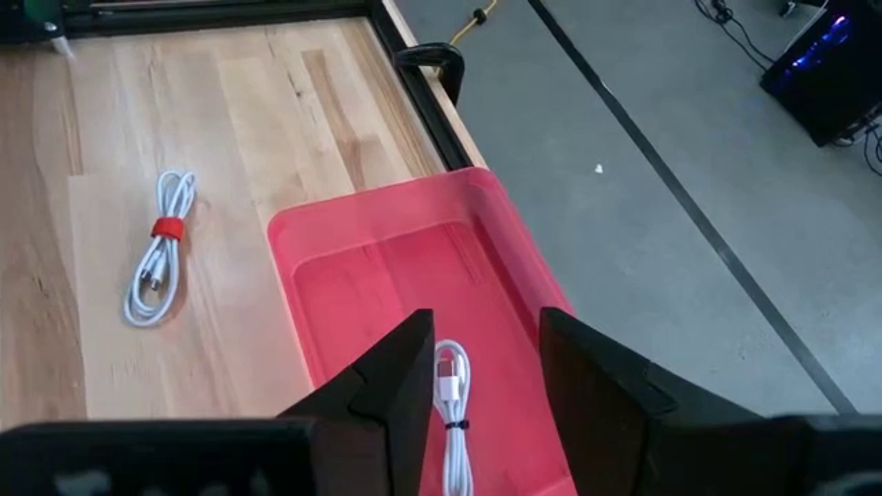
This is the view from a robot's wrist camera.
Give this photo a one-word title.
Cables
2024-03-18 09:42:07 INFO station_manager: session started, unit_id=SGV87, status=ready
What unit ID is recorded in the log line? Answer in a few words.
SGV87
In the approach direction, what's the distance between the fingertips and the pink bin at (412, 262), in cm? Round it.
27 cm
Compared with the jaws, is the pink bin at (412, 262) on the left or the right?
left
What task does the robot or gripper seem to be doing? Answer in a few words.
Sorting bundled cables
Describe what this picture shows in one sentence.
A black gripper is positioned over a pinkish-red tray holding a bundled white cable, while another white cable tied with a red strap lies on the wooden tabletop beside it.
